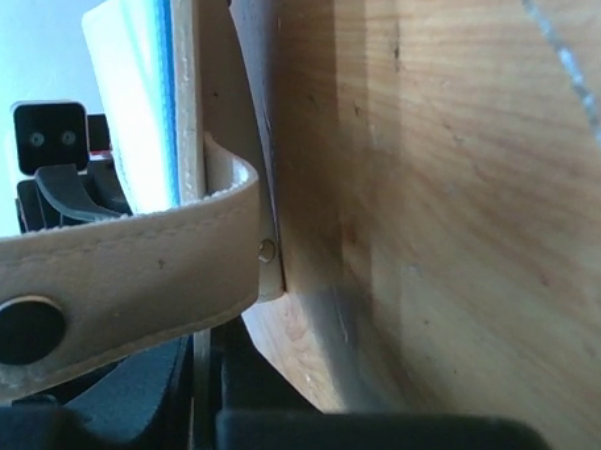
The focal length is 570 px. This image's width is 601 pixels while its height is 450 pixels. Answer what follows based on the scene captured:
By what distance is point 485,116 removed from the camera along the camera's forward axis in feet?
0.205

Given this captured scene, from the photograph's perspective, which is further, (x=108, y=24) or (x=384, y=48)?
(x=108, y=24)

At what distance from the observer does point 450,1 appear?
0.212 ft

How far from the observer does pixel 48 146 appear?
320mm

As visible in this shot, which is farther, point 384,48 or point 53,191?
point 53,191

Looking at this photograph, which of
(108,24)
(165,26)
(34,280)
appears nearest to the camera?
(34,280)

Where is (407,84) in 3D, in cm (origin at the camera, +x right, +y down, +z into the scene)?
(1.4, -1.9, 7.9)

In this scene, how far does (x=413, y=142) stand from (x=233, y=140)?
0.206 ft

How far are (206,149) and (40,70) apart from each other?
2.066ft

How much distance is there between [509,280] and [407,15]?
0.036 metres

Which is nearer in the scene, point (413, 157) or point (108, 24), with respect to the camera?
point (413, 157)

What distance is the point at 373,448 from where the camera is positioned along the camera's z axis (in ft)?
0.107

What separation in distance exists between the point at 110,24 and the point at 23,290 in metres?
0.138

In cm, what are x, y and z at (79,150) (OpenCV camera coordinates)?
(-13.2, -4.5, 32.8)

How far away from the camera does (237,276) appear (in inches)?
3.64

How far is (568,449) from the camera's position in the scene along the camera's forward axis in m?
0.058

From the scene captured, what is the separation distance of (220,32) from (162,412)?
0.086 m

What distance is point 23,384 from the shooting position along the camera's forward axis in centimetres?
7.5

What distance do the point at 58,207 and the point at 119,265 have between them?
17.8 centimetres

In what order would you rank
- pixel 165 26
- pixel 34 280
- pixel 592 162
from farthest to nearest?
pixel 165 26
pixel 34 280
pixel 592 162

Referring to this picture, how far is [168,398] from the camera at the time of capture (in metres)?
0.080

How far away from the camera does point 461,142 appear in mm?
68

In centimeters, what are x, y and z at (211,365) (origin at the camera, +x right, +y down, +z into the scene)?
(-1.6, 2.5, 9.8)
